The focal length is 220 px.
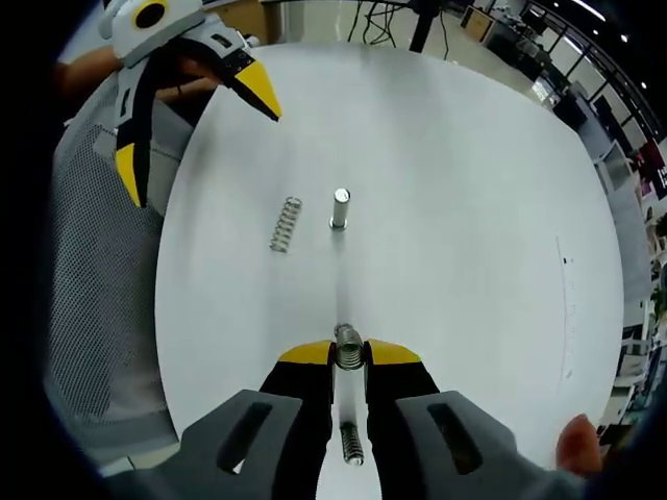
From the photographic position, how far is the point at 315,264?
0.638 feet

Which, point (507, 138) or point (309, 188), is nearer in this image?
point (309, 188)

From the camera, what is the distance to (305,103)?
25.1 cm

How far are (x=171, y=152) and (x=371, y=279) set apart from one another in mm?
309

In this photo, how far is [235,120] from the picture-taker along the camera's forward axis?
0.237 meters

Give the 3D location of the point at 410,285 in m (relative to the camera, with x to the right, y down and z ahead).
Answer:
(0.063, 0.035, 0.196)

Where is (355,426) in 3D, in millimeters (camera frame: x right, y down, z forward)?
(13, 165, 155)

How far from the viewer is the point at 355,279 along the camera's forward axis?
0.193 meters

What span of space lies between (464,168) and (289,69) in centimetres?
32.0

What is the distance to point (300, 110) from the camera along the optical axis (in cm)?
24.6

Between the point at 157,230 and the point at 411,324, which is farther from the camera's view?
the point at 157,230

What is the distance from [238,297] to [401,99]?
336 millimetres

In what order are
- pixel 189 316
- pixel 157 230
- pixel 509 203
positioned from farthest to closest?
pixel 509 203, pixel 157 230, pixel 189 316

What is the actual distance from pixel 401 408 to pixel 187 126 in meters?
0.374

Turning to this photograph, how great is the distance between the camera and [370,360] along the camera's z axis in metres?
0.085

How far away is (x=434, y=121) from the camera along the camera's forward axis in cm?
26.2

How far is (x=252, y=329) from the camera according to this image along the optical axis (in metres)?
0.174

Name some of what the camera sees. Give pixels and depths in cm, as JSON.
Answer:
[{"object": "spring", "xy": [349, 350], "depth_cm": 11.1}]
